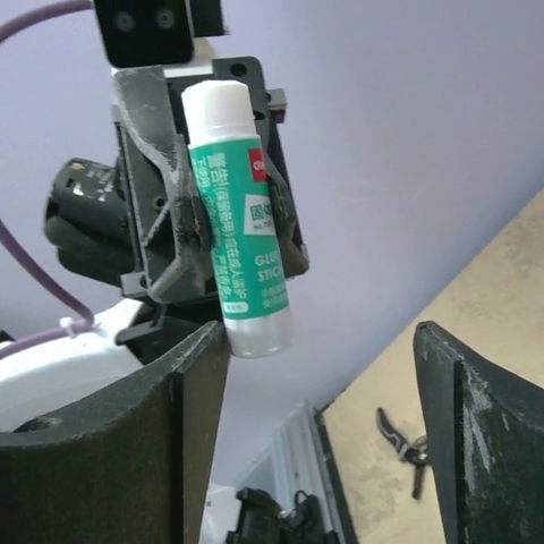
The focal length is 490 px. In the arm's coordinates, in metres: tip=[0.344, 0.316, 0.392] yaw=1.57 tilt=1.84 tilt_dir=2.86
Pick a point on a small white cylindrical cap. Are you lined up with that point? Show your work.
Small white cylindrical cap: at (219, 110)
Going straight down, the gripper lands at: (320, 365)
Offset right in the picture ≈ 0.032 m, after correcting for the viewing angle (in raw pixels, the point is left of the landing spot)
Offset up in the picture ≈ 0.018 m
Picture right, in the arm's axes = (cos(yaw), sin(yaw)) = (cos(1.57), sin(1.57)) = (0.001, 1.000)
Picture up, in the arm's axes = (-sin(yaw), cos(yaw)) = (-1.000, 0.001)
Move = offset right × picture right + offset up × picture up = 0.032 × (0.001, 1.000) + 0.018 × (-1.000, 0.001) = (-0.018, 0.032) m
New position = tip + move = (0.344, 0.316) + (-0.018, 0.032) = (0.326, 0.348) m
Length of the move = √((-0.018)² + 0.032²) = 0.037 m
Lined up (within 0.02 m)? 0.037 ≥ 0.02, so no
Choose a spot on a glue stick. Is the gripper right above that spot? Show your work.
Glue stick: at (228, 163)
Going straight down, the gripper lands at: (320, 365)
Offset right in the picture ≈ 0.025 m, after correcting for the viewing angle (in raw pixels, the point is left of the landing spot)
Offset up in the picture ≈ 0.010 m
Picture right, in the arm's axes = (cos(yaw), sin(yaw)) = (cos(1.57), sin(1.57)) = (0.001, 1.000)
Picture up, in the arm's axes = (-sin(yaw), cos(yaw)) = (-1.000, 0.001)
Move = offset right × picture right + offset up × picture up = 0.025 × (0.001, 1.000) + 0.010 × (-1.000, 0.001) = (-0.010, 0.025) m
New position = tip + move = (0.344, 0.316) + (-0.010, 0.025) = (0.334, 0.341) m
Length of the move = √((-0.010)² + 0.025²) = 0.027 m
Lined up (within 0.02 m)? 0.027 ≥ 0.02, so no
